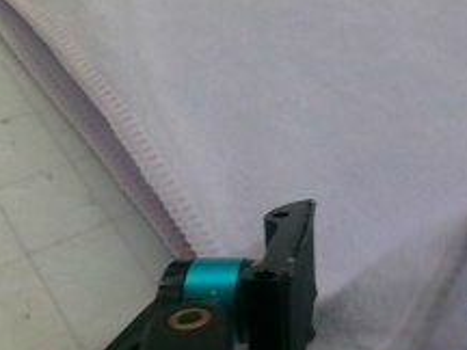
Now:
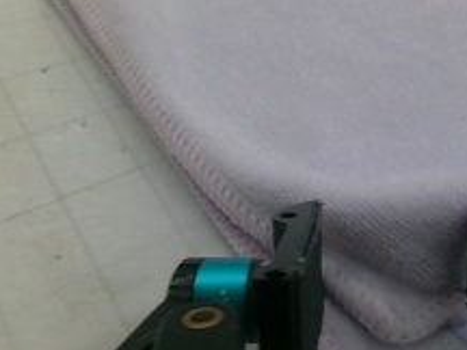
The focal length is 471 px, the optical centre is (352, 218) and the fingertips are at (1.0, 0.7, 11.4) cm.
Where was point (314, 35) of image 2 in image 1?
[280, 87]
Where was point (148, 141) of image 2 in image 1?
[118, 193]
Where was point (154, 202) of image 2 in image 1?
[127, 255]
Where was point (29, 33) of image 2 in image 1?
out of view
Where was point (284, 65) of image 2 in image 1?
[252, 116]
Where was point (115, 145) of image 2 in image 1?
[84, 198]
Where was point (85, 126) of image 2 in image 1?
[51, 179]
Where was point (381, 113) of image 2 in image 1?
[346, 160]
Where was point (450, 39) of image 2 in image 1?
[405, 92]
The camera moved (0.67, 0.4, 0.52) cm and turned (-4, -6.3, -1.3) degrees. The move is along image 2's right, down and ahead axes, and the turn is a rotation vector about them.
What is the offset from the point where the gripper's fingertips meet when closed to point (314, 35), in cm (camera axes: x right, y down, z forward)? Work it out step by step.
In image 1: (280, 87)
Lens distortion: small
Without the rotation = (280, 87) rotated by (4, 6.3, 1.3) degrees = (335, 51)
Shift in x = 335 − 314 = 21 px
Pixels from centre = 335 − 352 = -17 px
Depth = (focal length × move right − pixels from centre × move ahead) / shift = (471 × 0.67 − (-17) × 0.52) / 21 = (315.57 − (-8.84)) / 21 = 324.41 / 21 = 15.4 cm
Right of the camera = (x − centre x) × depth / focal length = (314 − 352) × 15.4 / 471 = -1.2 cm
Down from the camera = (y − centre y) × depth / focal length = (35 − 218) × 15.4 / 471 = -6.0 cm
From the fingertips = (right, down, depth) − fingertips = (-1.2, -6.0, 15.4) − (1.0, 0.7, 11.4) = (-2.2, -6.7, 4.0) cm
Between the fingers? no
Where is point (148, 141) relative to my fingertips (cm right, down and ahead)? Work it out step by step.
In image 1: (118, 193)
Lens distortion: small
Without the rotation = (118, 193) rotated by (4, 6.3, 1.3) degrees = (179, 157)
Shift in x = 179 − 148 = 31 px
Pixels from centre = 179 − 352 = -173 px
Depth = (focal length × move right − pixels from centre × move ahead) / shift = (471 × 0.67 − (-173) × 0.52) / 31 = (315.57 − (-89.96)) / 31 = 405.53 / 31 = 13.1 cm
Right of the camera = (x − centre x) × depth / focal length = (148 − 352) × 13.1 / 471 = -5.7 cm
Down from the camera = (y − centre y) × depth / focal length = (141 − 218) × 13.1 / 471 = -2.1 cm
From the fingertips = (right, down, depth) − fingertips = (-5.7, -2.1, 13.1) − (1.0, 0.7, 11.4) = (-6.7, -2.8, 1.7) cm
Between the fingers? no
